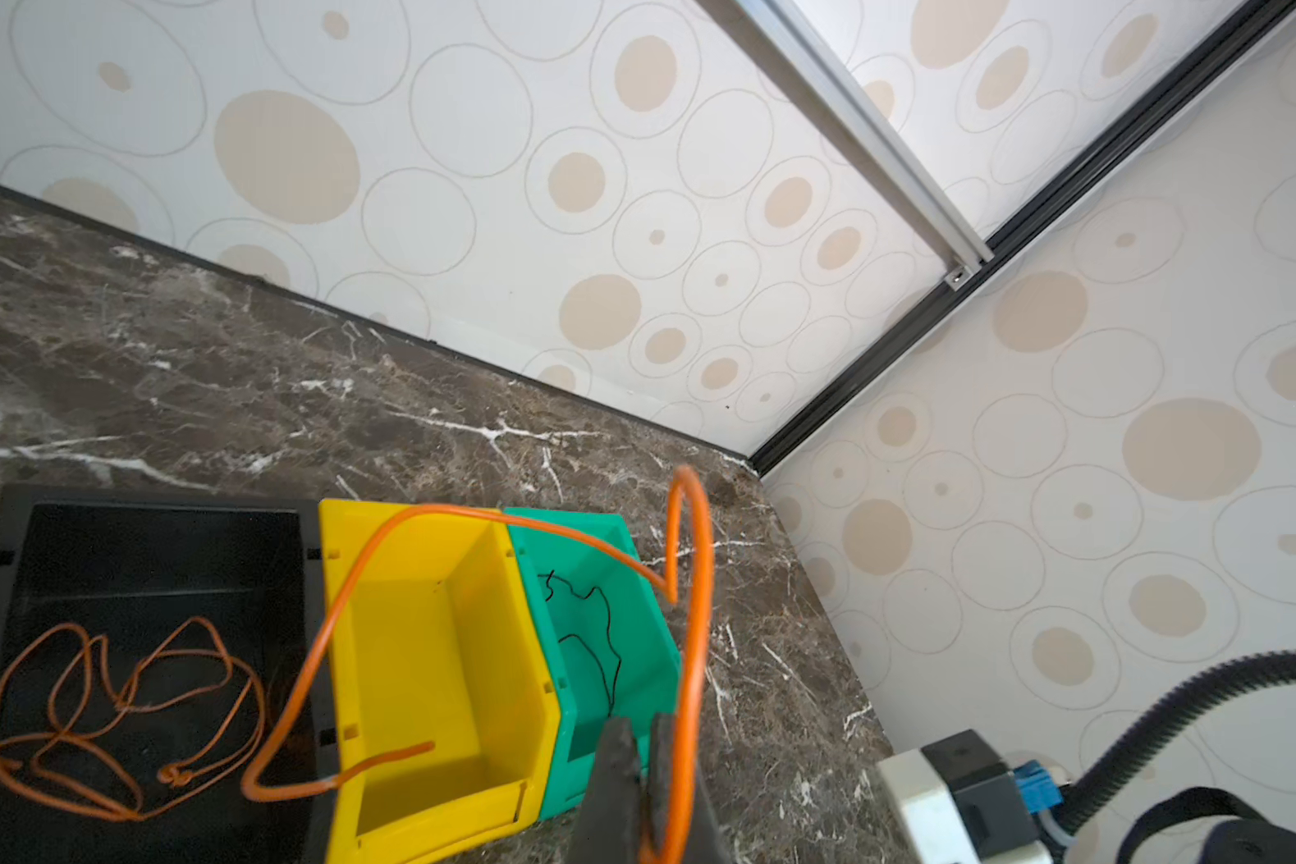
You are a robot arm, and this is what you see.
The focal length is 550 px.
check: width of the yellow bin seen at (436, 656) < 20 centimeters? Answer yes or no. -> yes
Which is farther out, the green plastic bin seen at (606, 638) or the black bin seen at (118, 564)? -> green plastic bin
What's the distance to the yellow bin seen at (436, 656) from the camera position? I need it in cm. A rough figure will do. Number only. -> 38
